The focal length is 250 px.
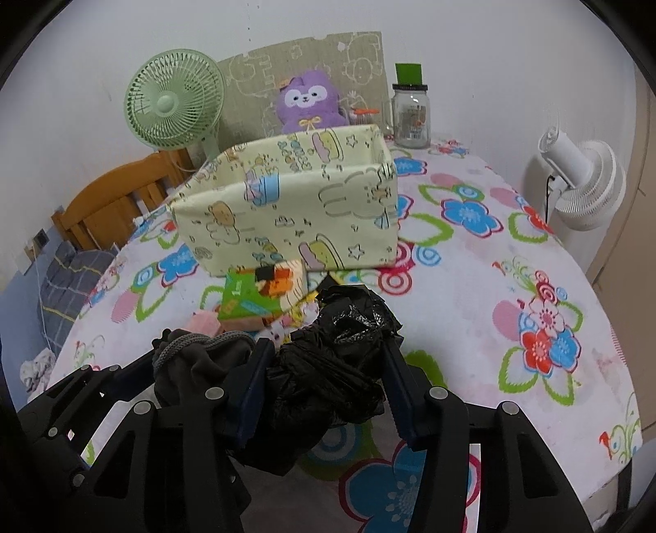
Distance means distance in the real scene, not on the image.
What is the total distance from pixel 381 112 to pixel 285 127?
24.4 cm

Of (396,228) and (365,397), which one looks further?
(396,228)

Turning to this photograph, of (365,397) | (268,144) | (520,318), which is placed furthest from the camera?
(268,144)

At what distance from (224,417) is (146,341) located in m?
0.21

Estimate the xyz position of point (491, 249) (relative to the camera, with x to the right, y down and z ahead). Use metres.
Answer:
(0.172, -0.033, 0.221)

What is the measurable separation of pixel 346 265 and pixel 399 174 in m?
0.23

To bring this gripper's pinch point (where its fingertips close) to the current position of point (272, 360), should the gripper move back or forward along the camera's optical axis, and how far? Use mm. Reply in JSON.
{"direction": "back", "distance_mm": 21}

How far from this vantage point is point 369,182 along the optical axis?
163 mm

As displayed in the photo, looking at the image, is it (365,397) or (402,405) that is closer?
(402,405)

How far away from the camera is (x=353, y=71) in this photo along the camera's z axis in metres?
0.44

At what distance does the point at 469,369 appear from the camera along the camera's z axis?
14.8cm

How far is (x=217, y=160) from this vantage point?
0.849ft

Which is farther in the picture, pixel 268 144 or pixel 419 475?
pixel 268 144

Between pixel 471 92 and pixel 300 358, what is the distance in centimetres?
71.2

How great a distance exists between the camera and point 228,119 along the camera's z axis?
527mm

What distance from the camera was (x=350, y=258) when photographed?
0.709ft

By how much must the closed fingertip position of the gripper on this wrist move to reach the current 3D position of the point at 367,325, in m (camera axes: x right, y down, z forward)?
(0.018, -0.017, -0.018)

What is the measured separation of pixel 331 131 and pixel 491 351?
283 millimetres

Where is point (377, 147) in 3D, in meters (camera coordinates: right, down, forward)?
(0.049, -0.126, 0.212)

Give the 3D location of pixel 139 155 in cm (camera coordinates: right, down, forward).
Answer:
(-59.0, -39.6, 56.1)

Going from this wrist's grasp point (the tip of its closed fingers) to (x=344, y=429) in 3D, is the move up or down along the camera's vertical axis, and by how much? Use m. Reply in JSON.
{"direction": "down", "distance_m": 0.056}

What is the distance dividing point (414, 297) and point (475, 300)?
0.179ft

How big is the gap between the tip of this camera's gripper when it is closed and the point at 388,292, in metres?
0.10

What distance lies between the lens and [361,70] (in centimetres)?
43.4

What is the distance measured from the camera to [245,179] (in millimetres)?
315

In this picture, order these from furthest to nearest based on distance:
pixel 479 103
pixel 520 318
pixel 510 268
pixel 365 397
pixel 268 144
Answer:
pixel 479 103 → pixel 268 144 → pixel 510 268 → pixel 520 318 → pixel 365 397

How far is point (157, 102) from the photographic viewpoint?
29.1 centimetres
